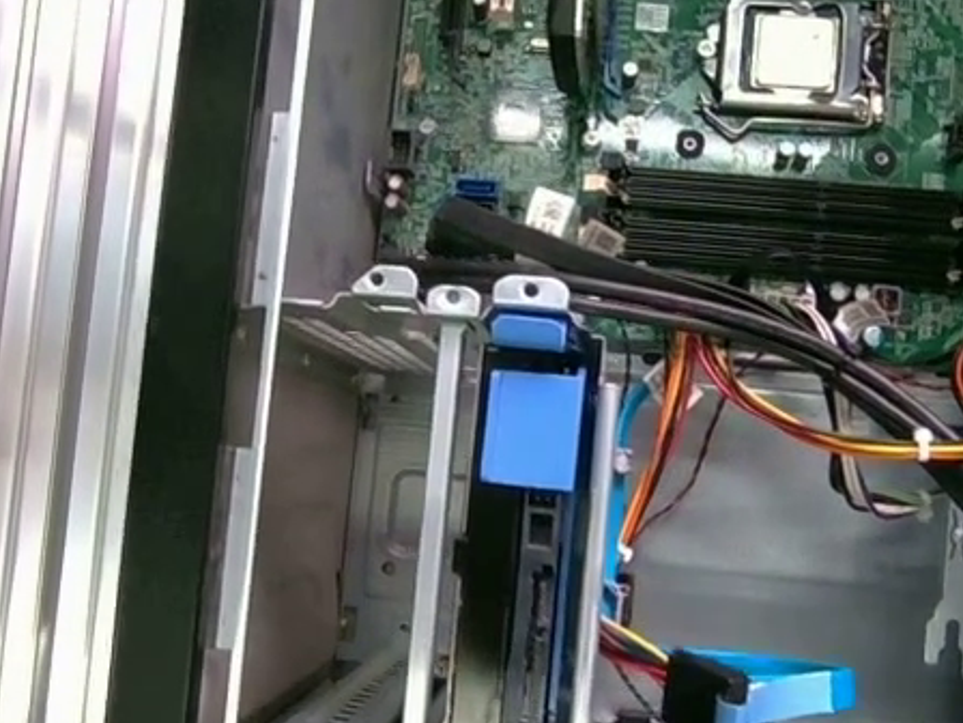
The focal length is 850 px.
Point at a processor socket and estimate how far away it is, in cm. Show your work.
Location: (787, 63)
Edge pixels: (706, 67), (884, 67)
Apparent size = 884 - 706 = 178 px
Actual size ≈ 7.0 cm
Distance from the camera = focal length * actual size / apparent size = 850 * 7.0 / 178 = 33.4 cm
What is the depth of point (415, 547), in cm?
34.9
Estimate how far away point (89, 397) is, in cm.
36.8
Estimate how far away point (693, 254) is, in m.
0.328
